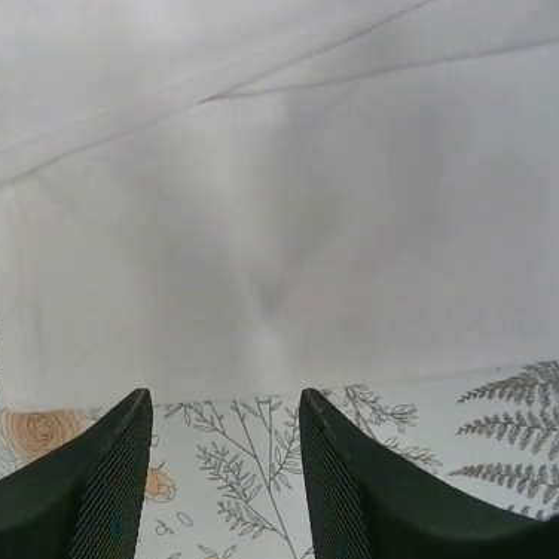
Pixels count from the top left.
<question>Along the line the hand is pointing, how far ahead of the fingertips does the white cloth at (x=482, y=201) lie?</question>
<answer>7.2 centimeters</answer>
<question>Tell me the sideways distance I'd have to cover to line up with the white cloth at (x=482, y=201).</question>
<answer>Right 8.3 centimeters</answer>
